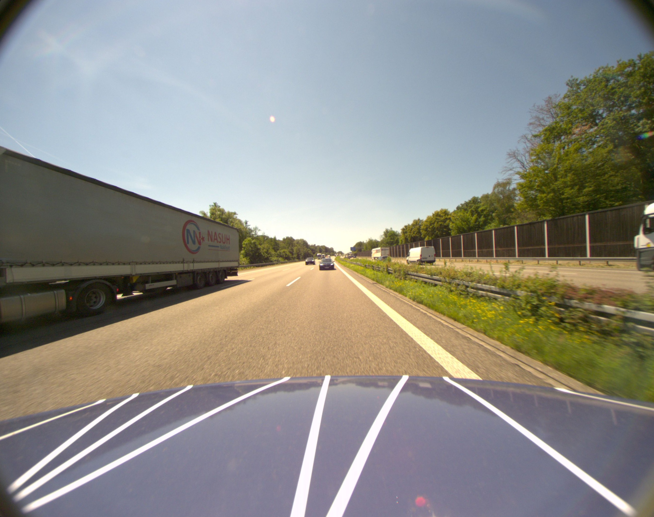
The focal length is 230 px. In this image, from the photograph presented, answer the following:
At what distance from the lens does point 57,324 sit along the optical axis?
6.54 meters

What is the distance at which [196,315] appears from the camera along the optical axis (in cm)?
702

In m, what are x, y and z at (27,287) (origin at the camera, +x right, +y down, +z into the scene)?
(-7.00, 0.62, 5.34)

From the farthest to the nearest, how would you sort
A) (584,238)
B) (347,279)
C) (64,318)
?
(584,238)
(347,279)
(64,318)

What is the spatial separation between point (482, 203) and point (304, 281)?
2794 inches

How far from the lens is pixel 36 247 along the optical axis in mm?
5509

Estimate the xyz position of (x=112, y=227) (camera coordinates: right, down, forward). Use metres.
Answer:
(-7.07, -1.11, 7.51)

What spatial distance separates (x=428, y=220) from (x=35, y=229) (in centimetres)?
5929

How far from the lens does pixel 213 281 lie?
14243mm

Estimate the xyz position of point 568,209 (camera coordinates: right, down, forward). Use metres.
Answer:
(25.42, -5.46, 24.35)

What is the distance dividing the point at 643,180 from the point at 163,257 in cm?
4667

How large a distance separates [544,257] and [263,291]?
31141mm

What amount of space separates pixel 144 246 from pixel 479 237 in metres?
42.1

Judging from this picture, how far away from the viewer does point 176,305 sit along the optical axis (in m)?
8.82

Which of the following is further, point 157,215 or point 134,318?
point 157,215

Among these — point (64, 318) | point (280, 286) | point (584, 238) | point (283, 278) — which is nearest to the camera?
point (64, 318)

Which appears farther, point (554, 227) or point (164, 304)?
point (554, 227)

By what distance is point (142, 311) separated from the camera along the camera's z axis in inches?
313

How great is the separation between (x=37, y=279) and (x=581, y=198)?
3560 centimetres

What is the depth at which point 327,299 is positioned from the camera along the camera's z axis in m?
9.14

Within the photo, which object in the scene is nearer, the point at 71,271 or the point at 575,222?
the point at 71,271

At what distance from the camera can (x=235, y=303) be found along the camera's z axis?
8.80m

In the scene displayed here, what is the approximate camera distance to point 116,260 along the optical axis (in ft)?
24.9
